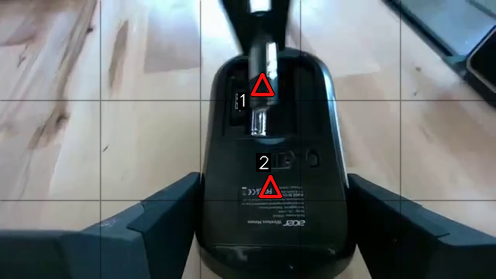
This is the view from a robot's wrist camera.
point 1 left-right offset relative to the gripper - left 5 millimeters
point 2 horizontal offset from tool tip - left 3 millimeters
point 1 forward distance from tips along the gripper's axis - 11 millimeters
